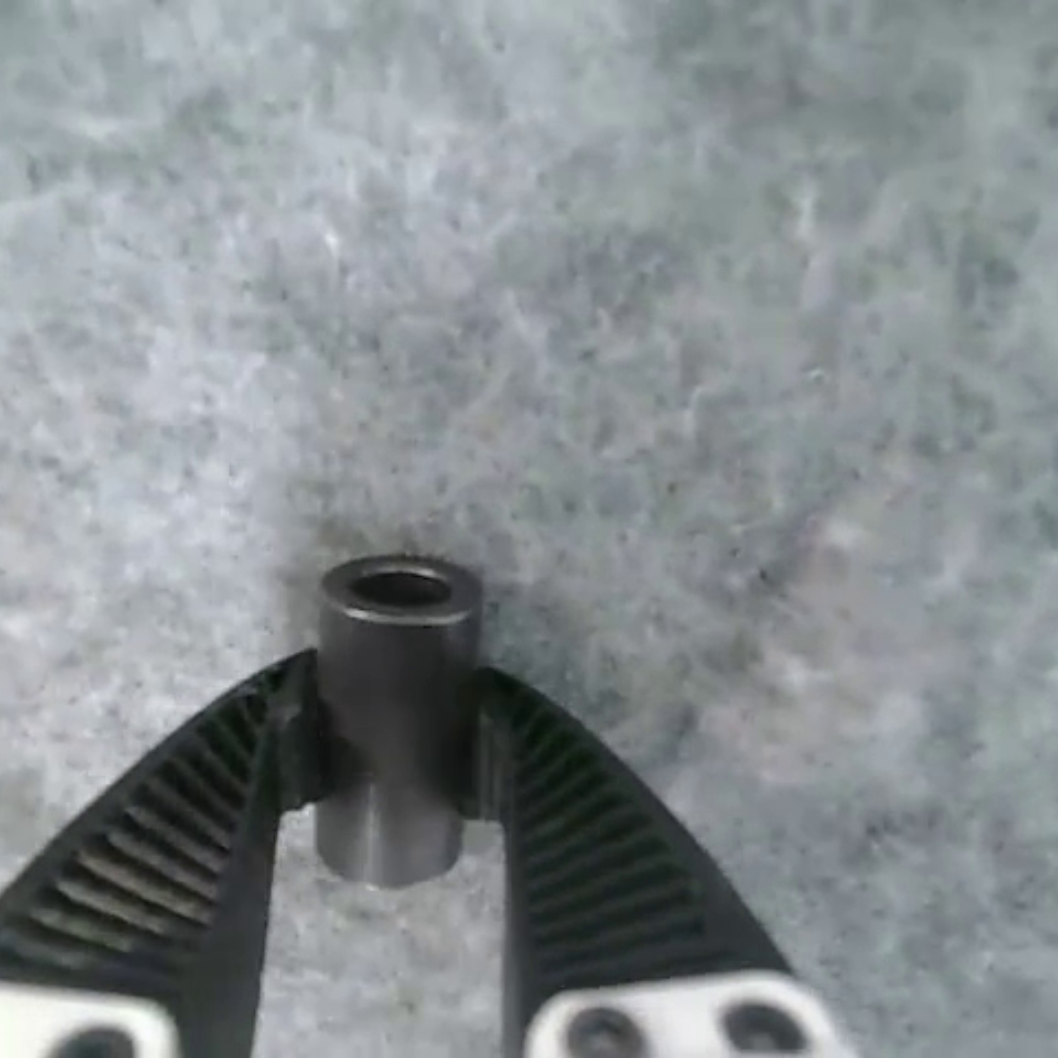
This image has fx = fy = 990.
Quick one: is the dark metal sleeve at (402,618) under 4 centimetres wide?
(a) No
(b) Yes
(b) Yes
